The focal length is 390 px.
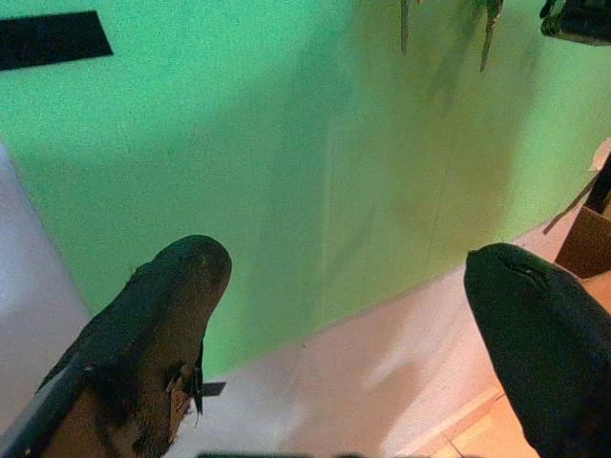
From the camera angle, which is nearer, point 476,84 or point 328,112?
point 328,112

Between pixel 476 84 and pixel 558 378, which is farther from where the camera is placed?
pixel 476 84

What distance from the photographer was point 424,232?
36.6 centimetres

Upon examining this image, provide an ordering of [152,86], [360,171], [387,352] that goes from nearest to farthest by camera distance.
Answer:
1. [152,86]
2. [360,171]
3. [387,352]

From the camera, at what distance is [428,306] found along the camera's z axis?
463mm

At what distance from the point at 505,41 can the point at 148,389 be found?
1.053ft

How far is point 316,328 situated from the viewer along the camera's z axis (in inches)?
14.31

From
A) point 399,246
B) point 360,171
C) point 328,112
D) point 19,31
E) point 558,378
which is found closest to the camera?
point 558,378

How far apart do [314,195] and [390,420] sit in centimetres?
51.5

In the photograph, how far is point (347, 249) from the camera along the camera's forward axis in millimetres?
323

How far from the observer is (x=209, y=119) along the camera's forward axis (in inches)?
8.08

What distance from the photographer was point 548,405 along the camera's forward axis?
68 millimetres

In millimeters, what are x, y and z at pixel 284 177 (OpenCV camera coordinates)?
(-15, -32, 250)

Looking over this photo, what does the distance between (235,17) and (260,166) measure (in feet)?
0.268

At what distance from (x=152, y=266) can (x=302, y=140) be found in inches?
6.90

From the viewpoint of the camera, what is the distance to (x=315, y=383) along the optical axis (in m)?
0.427

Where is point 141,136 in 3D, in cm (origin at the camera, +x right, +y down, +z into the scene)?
(-8.3, -4.5, 19.2)

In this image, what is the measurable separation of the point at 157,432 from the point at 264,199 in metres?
0.191

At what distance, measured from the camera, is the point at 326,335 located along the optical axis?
38.2cm

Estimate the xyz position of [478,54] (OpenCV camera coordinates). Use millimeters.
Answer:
(121, -124, 276)

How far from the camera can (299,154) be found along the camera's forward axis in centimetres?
24.6
